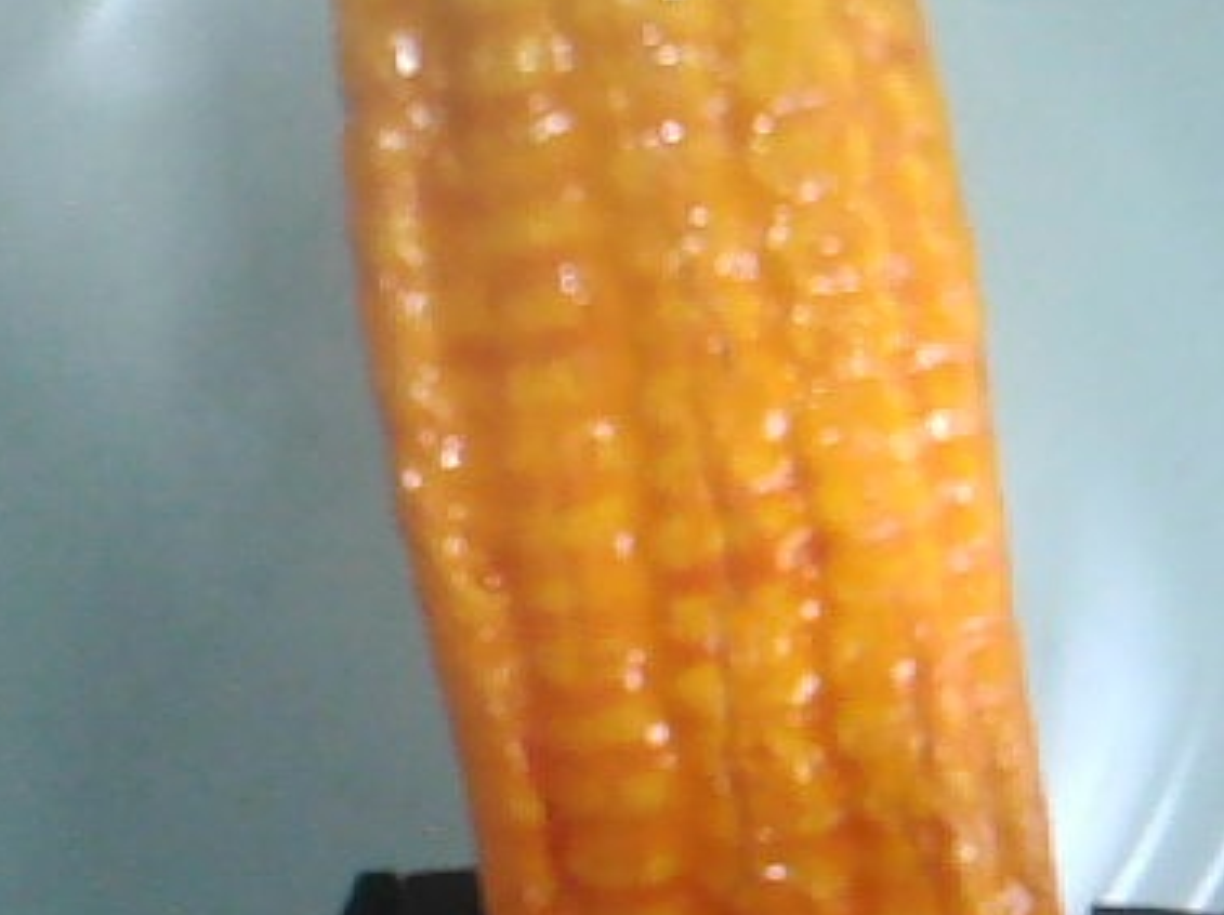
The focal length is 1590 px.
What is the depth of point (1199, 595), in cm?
15.2
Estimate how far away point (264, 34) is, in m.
0.13
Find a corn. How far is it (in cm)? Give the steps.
Position in the image: (663, 241)
Edges: (455, 731), (1019, 657)
Size in the image = sqrt((1019 - 455)^2 + (731 - 657)^2) = 569 px
Actual size ≈ 3.3 cm
Distance = focal length * actual size / size in the image = 1590 * 3.3 / 569 = 9.2 cm
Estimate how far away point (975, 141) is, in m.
0.14
